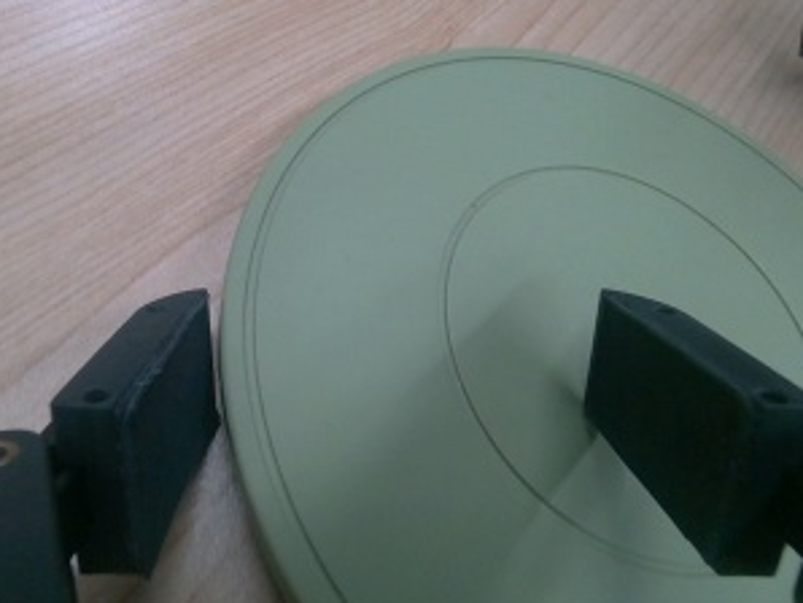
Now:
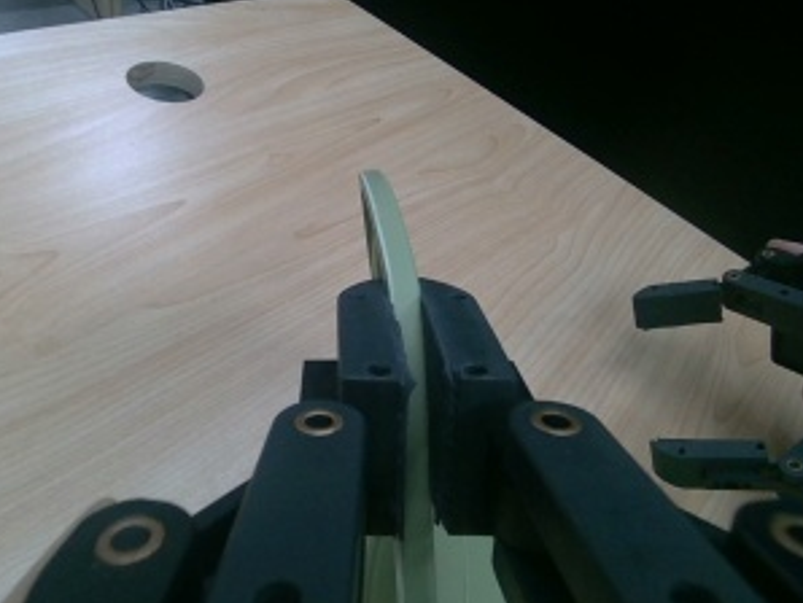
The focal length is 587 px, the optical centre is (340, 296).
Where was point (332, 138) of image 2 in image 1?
out of view
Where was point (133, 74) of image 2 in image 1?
out of view
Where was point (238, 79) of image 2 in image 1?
out of view
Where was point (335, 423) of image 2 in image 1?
on the gripper
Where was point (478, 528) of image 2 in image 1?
on the gripper
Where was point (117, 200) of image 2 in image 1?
out of view
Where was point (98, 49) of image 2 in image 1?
out of view
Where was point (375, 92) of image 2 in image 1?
out of view
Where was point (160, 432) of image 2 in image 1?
[5, 133]
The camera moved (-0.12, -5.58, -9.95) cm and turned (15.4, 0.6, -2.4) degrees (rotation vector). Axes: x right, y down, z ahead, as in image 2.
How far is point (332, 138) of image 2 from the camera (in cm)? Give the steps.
Same point in image 1: out of view, so can't triangulate
Estimated depth ≈ 39.1 cm
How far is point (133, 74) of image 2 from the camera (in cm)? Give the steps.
Same point in image 1: out of view, so can't triangulate
Estimated depth ≈ 38.1 cm
